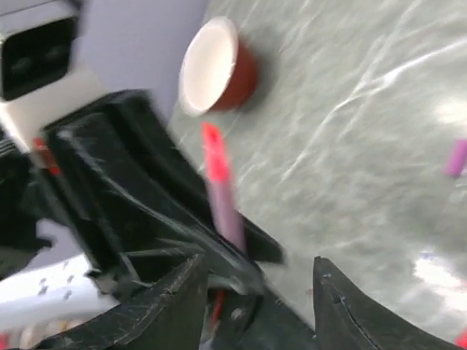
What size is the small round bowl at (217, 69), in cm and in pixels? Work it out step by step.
Physical size ≈ 11.5 cm
Edge pixels: (218, 17), (218, 110)
Size in the image = 110 − 17 = 93 px
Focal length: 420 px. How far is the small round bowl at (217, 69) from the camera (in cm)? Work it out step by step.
Distance = focal length × physical size ÷ size in the image = 420 × 11.5 ÷ 93 = 51.9 cm
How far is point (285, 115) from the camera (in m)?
0.51
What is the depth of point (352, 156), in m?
0.43
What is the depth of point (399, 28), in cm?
40.4
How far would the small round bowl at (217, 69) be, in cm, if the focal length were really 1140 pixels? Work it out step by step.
Distance = focal length × physical size ÷ size in the image = 1140 × 11.5 ÷ 93 = 141.0 cm
